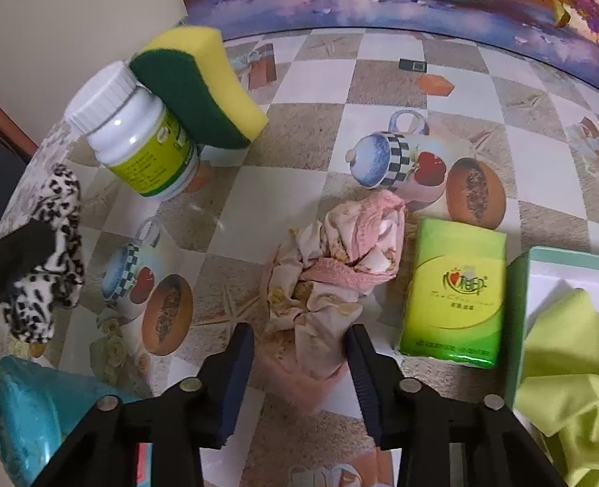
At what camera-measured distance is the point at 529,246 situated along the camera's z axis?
0.411 feet

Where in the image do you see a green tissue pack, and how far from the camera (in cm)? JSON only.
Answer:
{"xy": [455, 290], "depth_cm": 10.8}

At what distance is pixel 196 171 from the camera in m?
0.203

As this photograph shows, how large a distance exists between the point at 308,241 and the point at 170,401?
0.298 ft

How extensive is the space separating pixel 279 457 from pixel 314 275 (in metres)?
0.096

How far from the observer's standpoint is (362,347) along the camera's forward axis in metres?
0.097

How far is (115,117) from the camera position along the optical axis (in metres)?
0.129

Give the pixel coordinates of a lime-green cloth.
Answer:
(581, 374)

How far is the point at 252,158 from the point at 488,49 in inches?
10.64

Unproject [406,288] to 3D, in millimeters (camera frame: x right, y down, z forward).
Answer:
(54, 22, 136)

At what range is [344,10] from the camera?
0.777ft

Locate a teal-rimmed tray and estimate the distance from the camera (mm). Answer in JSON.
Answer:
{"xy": [521, 299], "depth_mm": 93}

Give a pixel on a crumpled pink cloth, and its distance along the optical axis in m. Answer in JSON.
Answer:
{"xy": [338, 262], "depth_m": 0.124}

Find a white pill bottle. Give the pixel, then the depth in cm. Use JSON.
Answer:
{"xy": [137, 141], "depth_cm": 14.6}

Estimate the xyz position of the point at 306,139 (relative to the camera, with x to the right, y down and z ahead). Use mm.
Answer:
(5, -72, 191)

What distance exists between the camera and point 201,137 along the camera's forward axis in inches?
7.80

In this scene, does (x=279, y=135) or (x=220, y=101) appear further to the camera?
(x=279, y=135)

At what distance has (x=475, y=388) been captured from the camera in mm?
107

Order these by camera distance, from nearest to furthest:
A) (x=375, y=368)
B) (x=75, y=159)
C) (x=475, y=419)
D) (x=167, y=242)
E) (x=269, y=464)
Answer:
(x=475, y=419), (x=375, y=368), (x=269, y=464), (x=167, y=242), (x=75, y=159)

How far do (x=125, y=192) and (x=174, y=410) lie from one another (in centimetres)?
22.1

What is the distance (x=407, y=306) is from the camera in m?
0.114

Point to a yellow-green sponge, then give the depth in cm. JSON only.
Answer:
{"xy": [198, 83], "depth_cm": 14.1}

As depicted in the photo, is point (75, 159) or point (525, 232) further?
point (75, 159)
